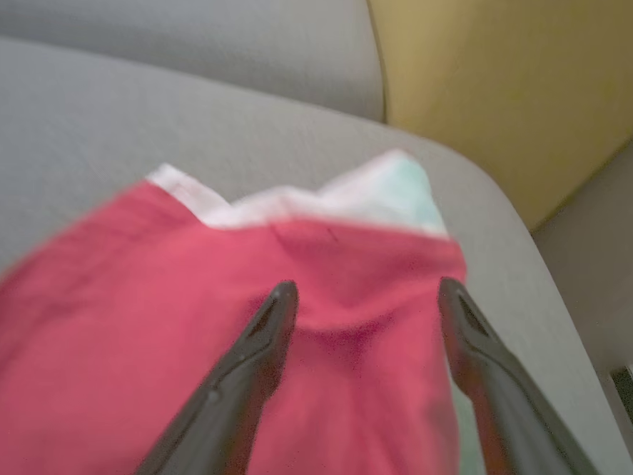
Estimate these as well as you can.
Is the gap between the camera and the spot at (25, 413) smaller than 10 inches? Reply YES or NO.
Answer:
YES.
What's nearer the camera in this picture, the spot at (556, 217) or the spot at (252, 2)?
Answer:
The spot at (252, 2).
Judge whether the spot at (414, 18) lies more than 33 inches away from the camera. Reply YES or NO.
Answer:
NO.
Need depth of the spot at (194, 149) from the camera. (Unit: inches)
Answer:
9.2 inches.
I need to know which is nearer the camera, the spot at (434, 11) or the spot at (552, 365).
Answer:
The spot at (552, 365).
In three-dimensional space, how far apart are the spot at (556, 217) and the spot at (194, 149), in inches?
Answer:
22.1 inches.
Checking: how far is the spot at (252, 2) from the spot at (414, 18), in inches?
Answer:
8.2 inches.
